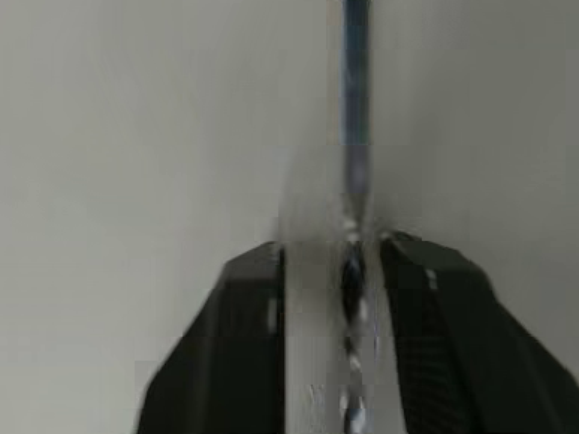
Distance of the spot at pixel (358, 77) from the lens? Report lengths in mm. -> 99 millimeters
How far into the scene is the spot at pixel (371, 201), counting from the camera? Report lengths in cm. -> 10.0 centimeters
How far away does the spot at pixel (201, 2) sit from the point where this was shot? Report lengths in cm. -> 10.0 centimeters
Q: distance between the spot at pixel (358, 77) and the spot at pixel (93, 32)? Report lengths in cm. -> 4.8 centimeters
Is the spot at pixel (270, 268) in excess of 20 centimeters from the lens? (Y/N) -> N
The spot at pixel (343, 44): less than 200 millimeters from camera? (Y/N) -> Y
